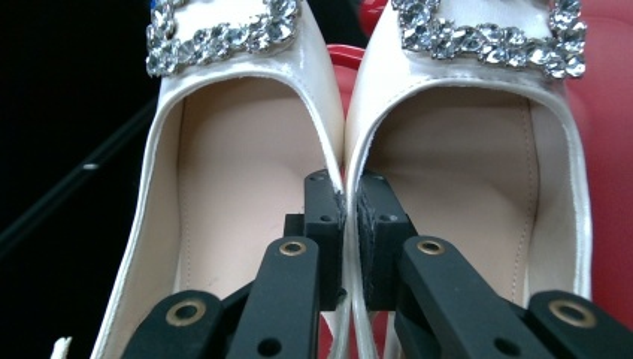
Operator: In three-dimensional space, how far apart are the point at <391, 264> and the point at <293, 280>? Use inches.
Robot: 1.1 in
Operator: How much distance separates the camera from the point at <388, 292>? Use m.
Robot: 0.082 m
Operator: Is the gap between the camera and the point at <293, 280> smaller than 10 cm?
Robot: Yes
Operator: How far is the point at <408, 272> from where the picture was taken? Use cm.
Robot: 6.9 cm
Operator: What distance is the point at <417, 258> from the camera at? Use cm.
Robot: 6.8 cm
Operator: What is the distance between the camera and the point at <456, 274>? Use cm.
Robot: 6.3 cm
